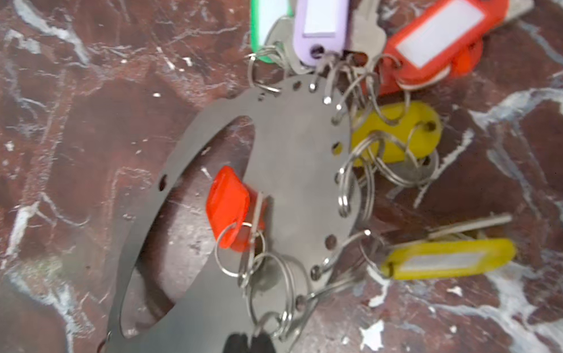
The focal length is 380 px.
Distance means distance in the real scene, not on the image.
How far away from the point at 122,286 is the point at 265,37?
0.477ft

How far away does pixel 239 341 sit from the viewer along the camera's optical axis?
0.301 feet

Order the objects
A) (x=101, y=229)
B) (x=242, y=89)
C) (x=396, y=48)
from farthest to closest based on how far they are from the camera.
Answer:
(x=101, y=229)
(x=242, y=89)
(x=396, y=48)

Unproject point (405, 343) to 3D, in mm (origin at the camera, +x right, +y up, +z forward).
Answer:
(49, -62, 170)

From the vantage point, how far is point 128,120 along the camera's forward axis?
21.1cm

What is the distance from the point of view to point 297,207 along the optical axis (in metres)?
0.128

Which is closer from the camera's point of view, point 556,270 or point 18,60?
point 556,270

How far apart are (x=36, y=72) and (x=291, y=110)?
0.636 ft

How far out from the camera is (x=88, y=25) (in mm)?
217

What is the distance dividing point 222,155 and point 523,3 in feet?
0.449

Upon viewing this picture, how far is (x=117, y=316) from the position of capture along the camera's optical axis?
20.4 cm

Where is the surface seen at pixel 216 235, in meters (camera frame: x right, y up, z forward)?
(-0.025, -0.020, 0.146)

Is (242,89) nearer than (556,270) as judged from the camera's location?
No

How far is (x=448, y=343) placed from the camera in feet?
0.541

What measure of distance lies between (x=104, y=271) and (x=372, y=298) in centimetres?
14.9

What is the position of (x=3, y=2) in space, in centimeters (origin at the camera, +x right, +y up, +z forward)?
(-19.7, 11.5, 24.2)

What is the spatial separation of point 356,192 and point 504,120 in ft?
0.254

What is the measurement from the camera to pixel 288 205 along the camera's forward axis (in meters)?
0.131

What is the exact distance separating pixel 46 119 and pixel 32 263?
3.45 inches

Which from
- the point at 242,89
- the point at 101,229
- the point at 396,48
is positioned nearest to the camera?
the point at 396,48

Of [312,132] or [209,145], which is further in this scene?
[209,145]

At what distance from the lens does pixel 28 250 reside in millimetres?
242

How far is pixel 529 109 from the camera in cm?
15.0
